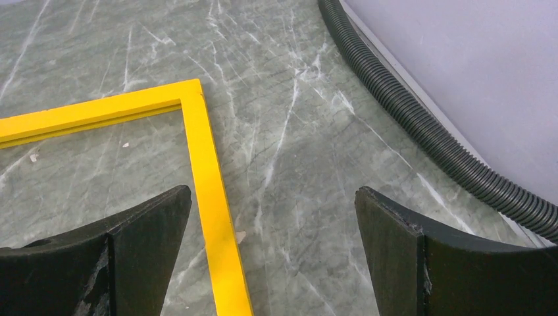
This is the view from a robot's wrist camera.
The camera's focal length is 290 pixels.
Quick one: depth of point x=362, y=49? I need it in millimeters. 287 mm
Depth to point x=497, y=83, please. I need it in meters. 0.245 m
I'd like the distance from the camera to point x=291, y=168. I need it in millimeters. 243 mm
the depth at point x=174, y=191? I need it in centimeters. 13.2 cm
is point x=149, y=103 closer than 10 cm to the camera No
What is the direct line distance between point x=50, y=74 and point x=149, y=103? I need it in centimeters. 13.4 cm
